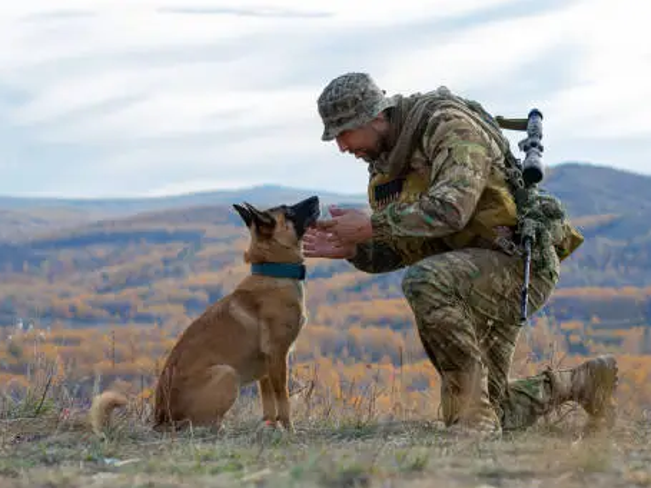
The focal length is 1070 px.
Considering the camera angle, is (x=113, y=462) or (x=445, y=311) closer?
(x=113, y=462)

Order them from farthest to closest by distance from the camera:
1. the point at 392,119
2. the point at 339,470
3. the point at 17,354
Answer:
the point at 17,354 > the point at 392,119 > the point at 339,470

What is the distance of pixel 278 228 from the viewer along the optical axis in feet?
21.5

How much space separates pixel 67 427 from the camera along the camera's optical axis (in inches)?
237

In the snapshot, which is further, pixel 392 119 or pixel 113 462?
pixel 392 119

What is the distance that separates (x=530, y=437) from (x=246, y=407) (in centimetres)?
211

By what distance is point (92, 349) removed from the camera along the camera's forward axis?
33.2 ft

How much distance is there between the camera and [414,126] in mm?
5812

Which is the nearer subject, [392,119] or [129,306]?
[392,119]

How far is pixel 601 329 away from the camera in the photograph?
187ft

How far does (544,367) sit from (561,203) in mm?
1196

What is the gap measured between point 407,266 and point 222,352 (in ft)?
3.85

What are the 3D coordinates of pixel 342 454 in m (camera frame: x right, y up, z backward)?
(0.07, -0.88, -4.50)

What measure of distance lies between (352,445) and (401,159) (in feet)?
5.34

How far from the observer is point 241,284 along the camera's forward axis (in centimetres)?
636

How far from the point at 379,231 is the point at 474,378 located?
0.91 metres

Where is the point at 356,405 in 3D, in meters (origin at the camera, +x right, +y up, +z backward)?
(0.20, -1.00, -6.66)

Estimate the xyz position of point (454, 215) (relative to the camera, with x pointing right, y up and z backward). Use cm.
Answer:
(65, 15, -544)

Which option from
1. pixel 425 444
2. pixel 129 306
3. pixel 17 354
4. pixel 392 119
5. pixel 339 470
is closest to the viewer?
pixel 339 470

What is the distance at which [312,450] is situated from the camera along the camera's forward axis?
4.50 meters

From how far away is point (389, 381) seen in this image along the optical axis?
7.21m

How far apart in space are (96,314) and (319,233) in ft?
243

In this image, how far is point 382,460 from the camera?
426cm
